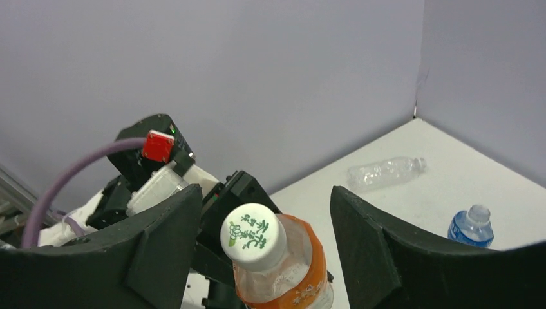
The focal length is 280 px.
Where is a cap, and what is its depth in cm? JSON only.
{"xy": [253, 233], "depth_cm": 15.4}
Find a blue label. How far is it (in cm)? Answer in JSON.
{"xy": [454, 232], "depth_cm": 48.8}
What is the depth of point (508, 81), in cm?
63.1
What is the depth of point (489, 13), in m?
0.602
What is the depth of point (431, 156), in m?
0.811
